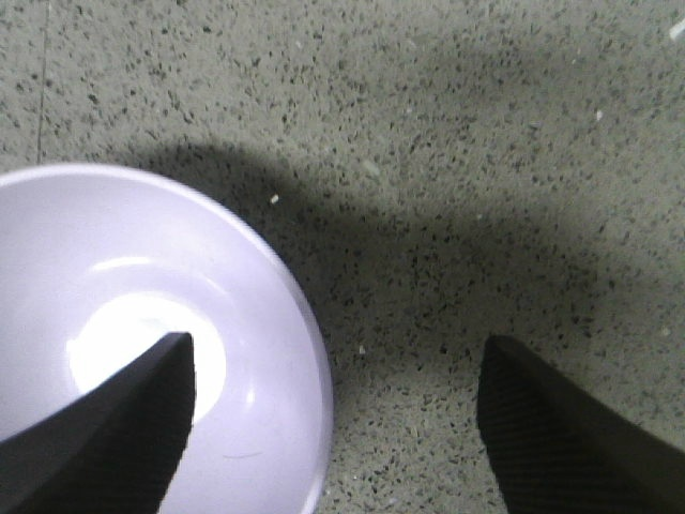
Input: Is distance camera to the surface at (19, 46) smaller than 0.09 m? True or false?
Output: False
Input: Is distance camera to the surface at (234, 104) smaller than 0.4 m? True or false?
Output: True
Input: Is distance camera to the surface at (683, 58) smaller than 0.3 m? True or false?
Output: True
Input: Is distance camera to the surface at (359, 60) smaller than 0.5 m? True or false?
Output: True
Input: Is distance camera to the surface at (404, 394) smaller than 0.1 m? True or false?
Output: False
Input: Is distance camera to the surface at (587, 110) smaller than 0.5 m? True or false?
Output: True
